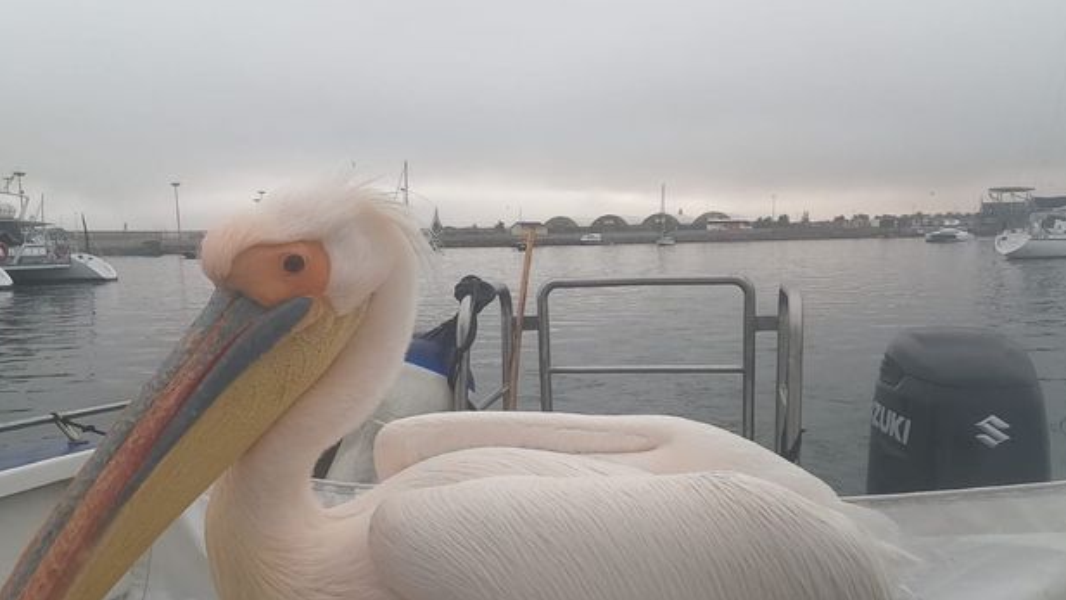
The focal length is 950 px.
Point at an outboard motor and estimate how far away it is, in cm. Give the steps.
Pixel: (956, 414)
Endpoints: (873, 424), (1042, 402)
Span in the image = √((1042 - 873)² + (424 - 402)²) = 170 px
Actual span ≈ 56.0 cm
Distance from the camera = focal length · actual span / span in the image = 950 · 56.0 / 170 = 312.9 cm
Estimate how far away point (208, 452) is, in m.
1.300
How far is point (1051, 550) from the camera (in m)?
2.506
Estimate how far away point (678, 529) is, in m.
1.285
